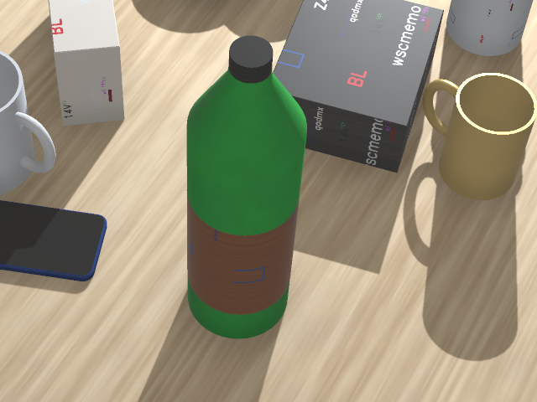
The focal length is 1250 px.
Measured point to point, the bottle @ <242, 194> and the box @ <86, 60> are 29.9 cm apart.
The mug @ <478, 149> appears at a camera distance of 111.9 cm.
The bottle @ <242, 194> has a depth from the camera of 90.6 cm.
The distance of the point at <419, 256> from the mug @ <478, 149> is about 11.1 cm.
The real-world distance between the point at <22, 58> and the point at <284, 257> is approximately 40.8 cm.
